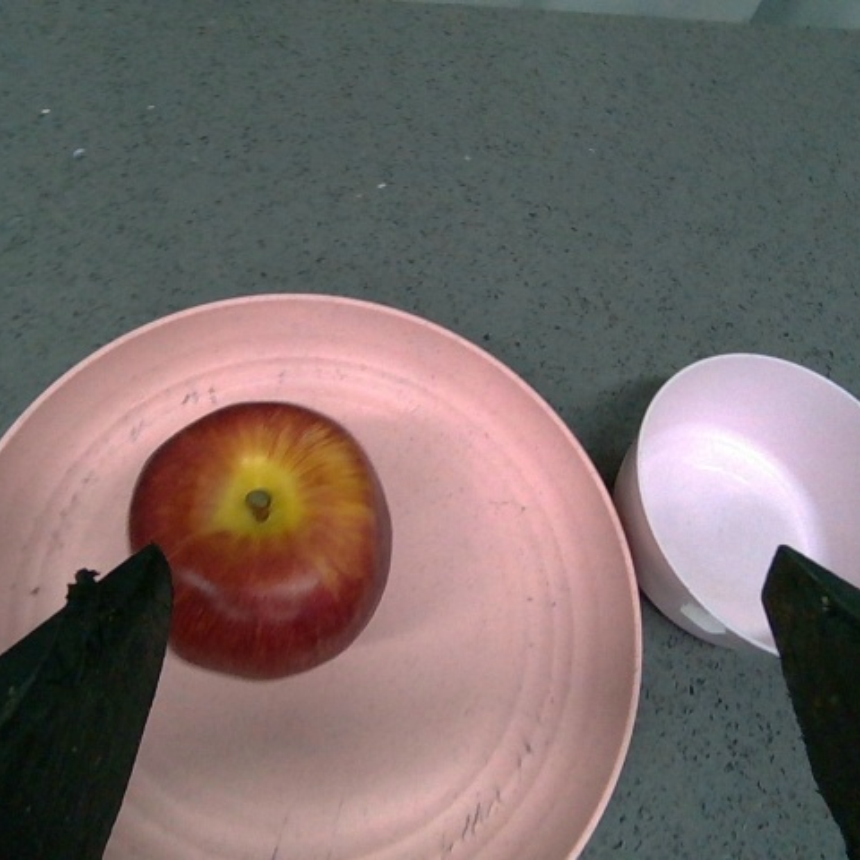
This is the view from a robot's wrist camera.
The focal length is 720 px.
- Would a sideways shift to the camera's left take the gripper away from or toward the apple?
= toward
- If the image gets a direction arrow showing which way the apple must move to reach the gripper, does it point left or right?
= right
- If the bowl @ (756, 455) were dragged vertically to the bottom of the photo, would the bottom-right quarter contain it?
= yes
